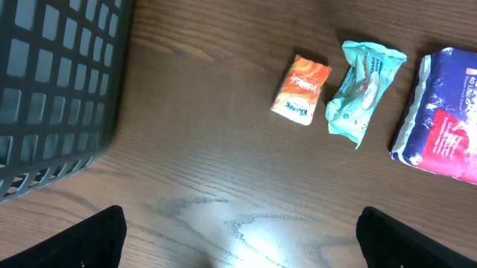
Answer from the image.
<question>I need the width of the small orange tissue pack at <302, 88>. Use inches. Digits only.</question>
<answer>2</answer>
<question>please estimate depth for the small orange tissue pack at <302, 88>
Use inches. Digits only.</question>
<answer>11</answer>
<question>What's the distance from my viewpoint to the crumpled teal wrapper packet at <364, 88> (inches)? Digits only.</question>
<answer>11</answer>
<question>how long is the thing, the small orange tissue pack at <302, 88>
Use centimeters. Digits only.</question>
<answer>7</answer>
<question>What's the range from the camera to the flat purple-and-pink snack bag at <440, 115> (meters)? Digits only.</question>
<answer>0.25</answer>
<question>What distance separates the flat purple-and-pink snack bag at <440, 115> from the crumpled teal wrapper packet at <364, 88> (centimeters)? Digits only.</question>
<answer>8</answer>
